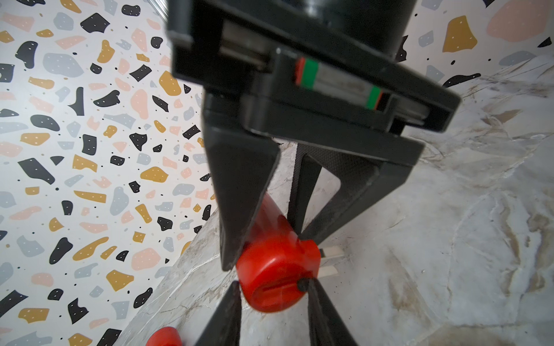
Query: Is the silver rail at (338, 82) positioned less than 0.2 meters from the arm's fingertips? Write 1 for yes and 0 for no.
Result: 1
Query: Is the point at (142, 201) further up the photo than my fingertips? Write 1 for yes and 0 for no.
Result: 1
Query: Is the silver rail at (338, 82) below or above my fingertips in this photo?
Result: above
